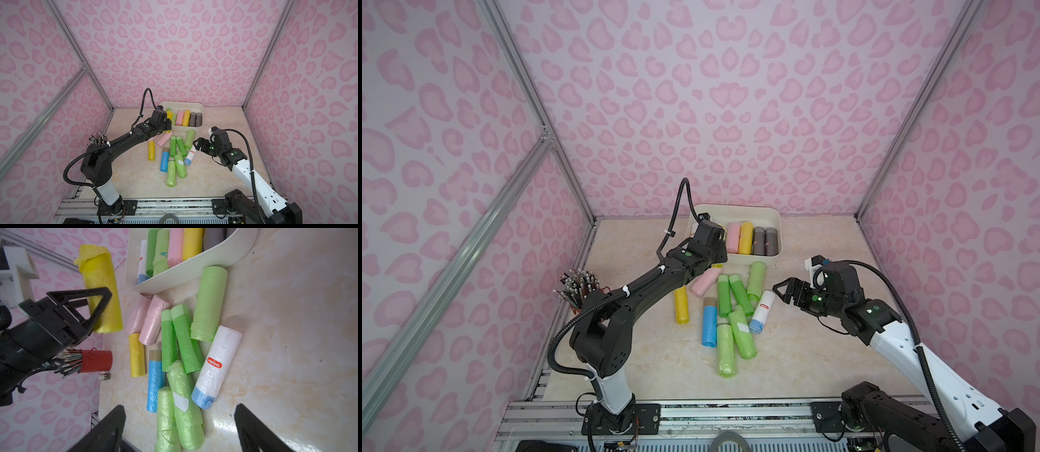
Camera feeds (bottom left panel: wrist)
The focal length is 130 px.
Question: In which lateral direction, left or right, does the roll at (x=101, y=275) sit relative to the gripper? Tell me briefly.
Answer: Easy: left.

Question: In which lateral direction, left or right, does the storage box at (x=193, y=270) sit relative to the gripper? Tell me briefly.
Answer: Easy: right.

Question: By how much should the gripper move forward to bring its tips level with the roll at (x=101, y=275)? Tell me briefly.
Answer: Around 16.4 centimeters forward.

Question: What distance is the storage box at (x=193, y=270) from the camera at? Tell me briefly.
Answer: Roughly 26.8 centimeters from the viewpoint.

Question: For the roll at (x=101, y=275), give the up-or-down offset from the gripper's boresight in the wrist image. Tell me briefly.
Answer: Looks like 8.4 centimeters up.

